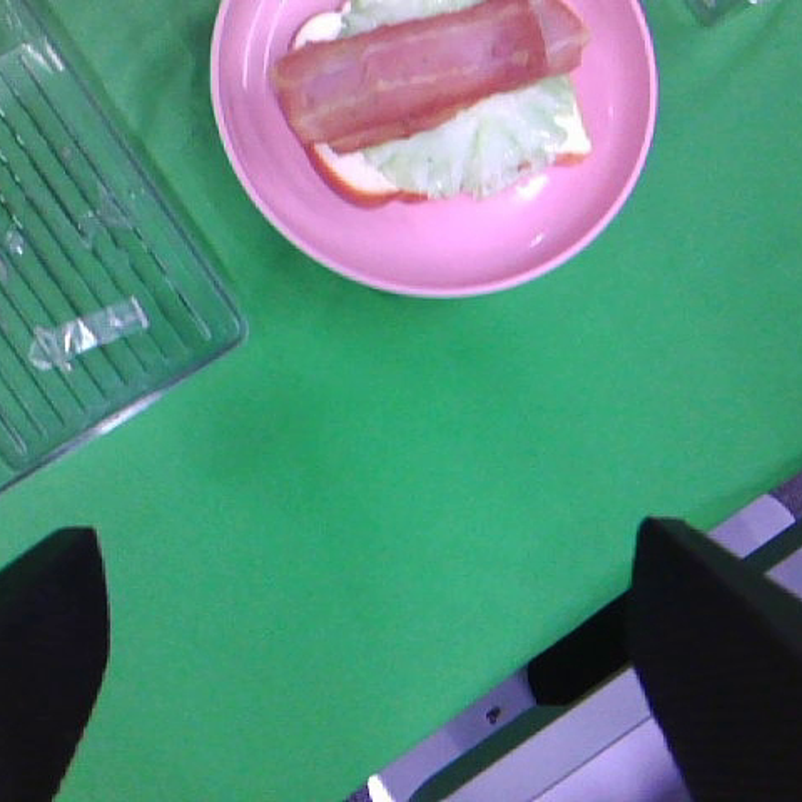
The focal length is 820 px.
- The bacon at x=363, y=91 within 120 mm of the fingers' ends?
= No
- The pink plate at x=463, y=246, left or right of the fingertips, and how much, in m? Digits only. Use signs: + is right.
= 0.052
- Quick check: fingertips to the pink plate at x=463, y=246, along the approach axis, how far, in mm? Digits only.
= 298
